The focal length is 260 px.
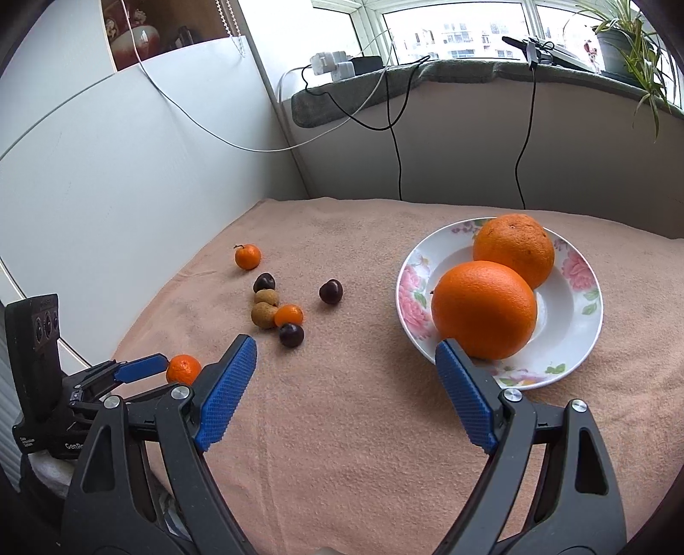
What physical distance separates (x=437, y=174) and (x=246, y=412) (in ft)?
1.51

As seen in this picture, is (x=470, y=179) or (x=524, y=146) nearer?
(x=524, y=146)

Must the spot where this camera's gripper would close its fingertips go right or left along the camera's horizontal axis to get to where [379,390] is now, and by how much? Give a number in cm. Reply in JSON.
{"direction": "right", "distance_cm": 2.5}

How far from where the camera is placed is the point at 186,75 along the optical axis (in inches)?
12.29

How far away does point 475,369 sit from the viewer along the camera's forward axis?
83 millimetres

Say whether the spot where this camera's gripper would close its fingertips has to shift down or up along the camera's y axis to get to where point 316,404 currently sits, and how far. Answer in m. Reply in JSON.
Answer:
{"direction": "down", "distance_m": 0.065}

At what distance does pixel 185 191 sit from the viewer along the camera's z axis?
15.14 inches

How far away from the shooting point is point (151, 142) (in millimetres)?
304

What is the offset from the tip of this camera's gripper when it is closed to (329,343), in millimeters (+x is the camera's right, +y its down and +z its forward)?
(-14, 27, 95)

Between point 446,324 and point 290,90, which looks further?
point 290,90

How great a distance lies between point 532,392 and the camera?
5.18 inches

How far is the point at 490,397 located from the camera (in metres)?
0.07

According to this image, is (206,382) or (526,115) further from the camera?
(526,115)

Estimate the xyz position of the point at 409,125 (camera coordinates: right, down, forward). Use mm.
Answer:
(114, -252, 401)

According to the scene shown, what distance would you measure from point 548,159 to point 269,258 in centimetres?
47.0

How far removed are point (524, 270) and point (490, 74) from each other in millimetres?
332

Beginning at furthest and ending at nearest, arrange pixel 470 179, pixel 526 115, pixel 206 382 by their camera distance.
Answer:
pixel 470 179
pixel 526 115
pixel 206 382

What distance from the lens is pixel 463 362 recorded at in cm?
8.8

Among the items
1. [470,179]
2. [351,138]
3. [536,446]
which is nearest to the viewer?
[536,446]

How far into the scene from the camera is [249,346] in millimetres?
106

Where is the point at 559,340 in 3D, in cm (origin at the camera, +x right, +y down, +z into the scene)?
(15.7, 5.1, 13.8)

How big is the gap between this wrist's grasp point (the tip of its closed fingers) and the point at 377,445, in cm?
8.3

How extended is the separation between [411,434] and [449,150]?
424 mm

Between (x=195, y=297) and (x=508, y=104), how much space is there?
1.837ft

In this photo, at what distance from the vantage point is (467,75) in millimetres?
293

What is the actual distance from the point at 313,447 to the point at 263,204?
466mm

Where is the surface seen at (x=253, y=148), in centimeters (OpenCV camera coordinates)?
(-19.1, -25.6, 49.1)
